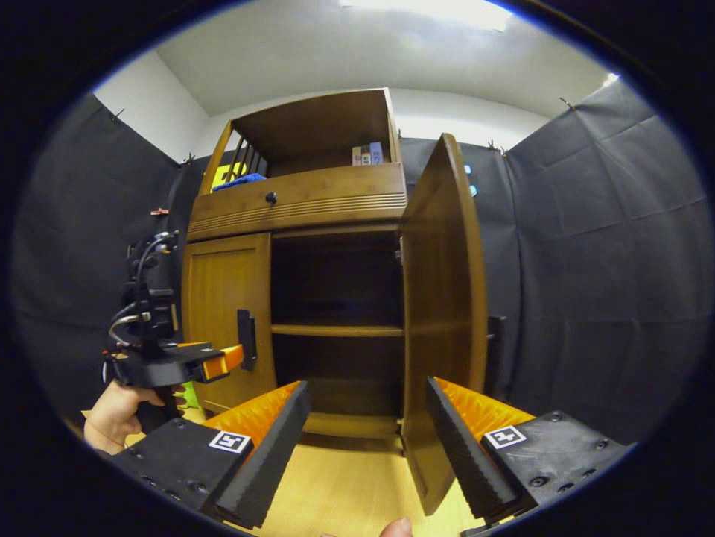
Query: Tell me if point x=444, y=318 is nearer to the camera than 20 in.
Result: yes
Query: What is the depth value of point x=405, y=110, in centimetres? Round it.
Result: It's 113 cm away.
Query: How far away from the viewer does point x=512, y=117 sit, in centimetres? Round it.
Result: 110 cm or so.
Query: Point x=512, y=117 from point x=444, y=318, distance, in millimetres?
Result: I'd say 1878 mm.
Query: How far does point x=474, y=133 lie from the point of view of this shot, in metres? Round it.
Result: Depth: 1.06 m.
